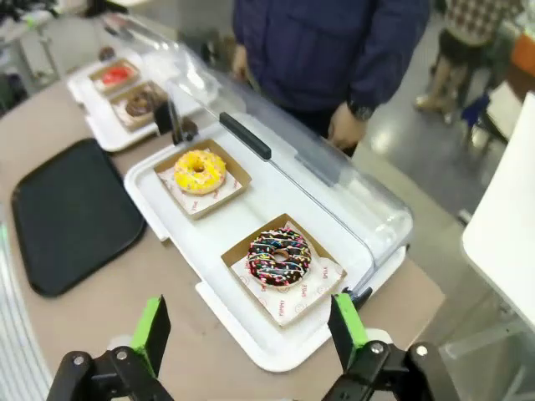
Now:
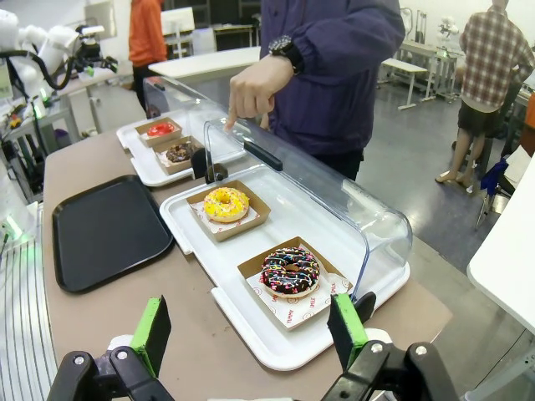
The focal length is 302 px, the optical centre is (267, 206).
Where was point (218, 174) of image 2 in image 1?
[187, 133]
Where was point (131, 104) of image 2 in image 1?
[87, 34]
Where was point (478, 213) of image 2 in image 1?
[457, 144]
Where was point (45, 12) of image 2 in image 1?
out of view
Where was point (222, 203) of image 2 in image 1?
[195, 172]
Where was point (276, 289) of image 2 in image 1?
[265, 281]
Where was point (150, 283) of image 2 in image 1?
[127, 276]
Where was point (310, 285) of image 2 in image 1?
[302, 275]
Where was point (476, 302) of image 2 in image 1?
[454, 240]
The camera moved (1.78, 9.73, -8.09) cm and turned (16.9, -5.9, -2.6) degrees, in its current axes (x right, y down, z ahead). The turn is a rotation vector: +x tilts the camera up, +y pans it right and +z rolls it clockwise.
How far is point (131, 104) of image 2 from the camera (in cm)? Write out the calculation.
In image 1: (87, 34)
Lens distortion: too large to triangulate
Estimated depth ~ 322.5 cm
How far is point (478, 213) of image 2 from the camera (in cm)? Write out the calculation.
In image 1: (457, 144)
Lens distortion: too large to triangulate
Estimated depth ~ 180.4 cm
